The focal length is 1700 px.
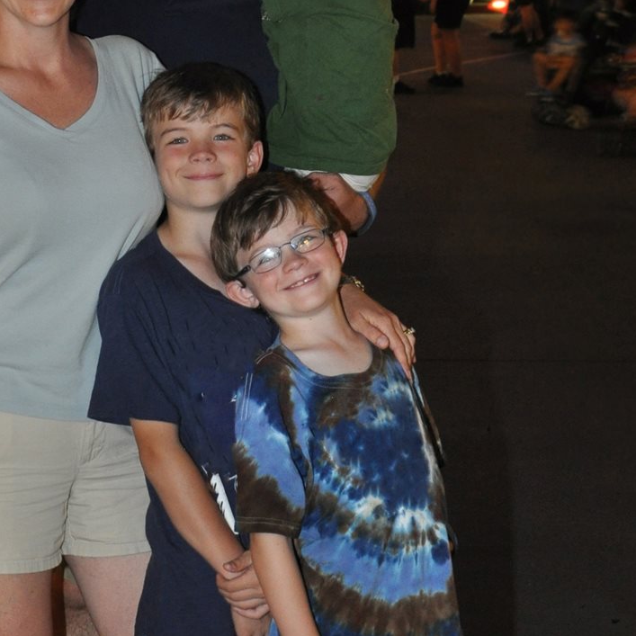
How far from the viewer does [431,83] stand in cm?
2077

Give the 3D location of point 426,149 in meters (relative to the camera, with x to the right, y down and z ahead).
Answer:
(0.97, -1.50, 15.18)

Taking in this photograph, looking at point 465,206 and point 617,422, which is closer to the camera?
point 617,422

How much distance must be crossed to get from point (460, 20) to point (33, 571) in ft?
56.1

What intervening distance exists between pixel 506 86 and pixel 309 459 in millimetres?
18329

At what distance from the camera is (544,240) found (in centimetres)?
1097

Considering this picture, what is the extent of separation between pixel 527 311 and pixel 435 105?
32.8ft

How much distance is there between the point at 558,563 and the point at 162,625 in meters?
2.67

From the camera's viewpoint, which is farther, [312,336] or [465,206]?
[465,206]

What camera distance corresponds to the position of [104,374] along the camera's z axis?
3.09 metres

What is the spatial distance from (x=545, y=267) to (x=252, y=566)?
24.1 ft

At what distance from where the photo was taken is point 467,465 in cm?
646

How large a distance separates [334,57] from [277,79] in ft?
0.99

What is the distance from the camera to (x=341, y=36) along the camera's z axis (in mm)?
3269

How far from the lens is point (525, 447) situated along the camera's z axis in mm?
6710

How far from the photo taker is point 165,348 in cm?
305

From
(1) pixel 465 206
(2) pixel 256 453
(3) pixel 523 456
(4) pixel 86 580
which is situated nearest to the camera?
(2) pixel 256 453

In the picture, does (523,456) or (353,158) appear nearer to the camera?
(353,158)

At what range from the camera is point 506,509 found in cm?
602

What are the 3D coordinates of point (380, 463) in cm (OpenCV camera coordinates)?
(11, 24, 287)

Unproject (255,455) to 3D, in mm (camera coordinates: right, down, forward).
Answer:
(-103, 227, 2807)

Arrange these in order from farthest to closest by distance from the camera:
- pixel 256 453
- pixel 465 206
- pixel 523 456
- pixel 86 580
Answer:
pixel 465 206
pixel 523 456
pixel 86 580
pixel 256 453

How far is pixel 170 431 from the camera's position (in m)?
3.07
